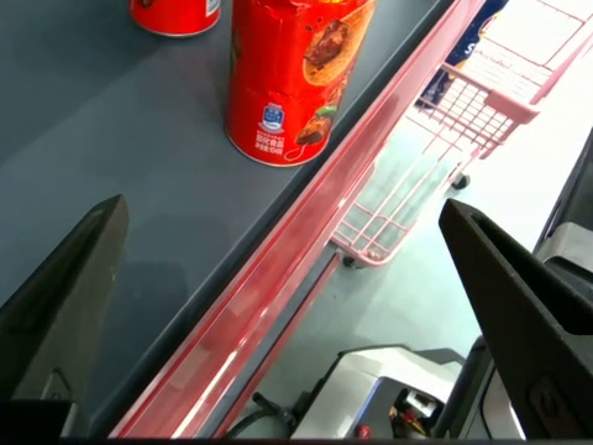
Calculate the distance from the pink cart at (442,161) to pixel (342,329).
Straight line: 28.9 in.
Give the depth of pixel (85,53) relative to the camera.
The camera is 10.3 in from pixel (85,53).
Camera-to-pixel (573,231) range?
Maybe 17.6 in.
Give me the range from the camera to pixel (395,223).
About 52.1 in.
